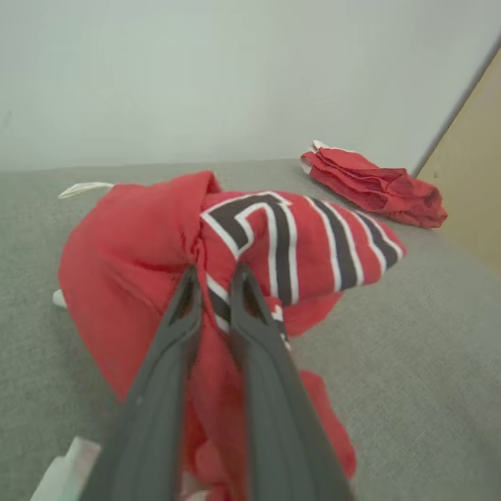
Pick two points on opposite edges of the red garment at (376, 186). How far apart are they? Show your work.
Actual size ~ 20.6 cm
Edges: (302, 161), (445, 210)
Size in the image = sqrt((445 - 302)**2 + (210 - 161)**2) = 151 px
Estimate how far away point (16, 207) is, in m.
0.25
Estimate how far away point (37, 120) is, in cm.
42.0
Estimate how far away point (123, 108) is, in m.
0.47
